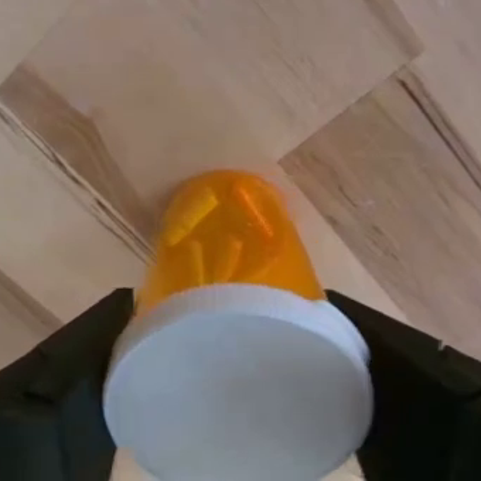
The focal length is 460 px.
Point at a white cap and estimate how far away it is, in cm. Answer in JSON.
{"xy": [238, 388], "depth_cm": 7.6}
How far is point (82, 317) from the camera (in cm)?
8.8
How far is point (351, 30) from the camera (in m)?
0.11
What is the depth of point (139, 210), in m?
0.14
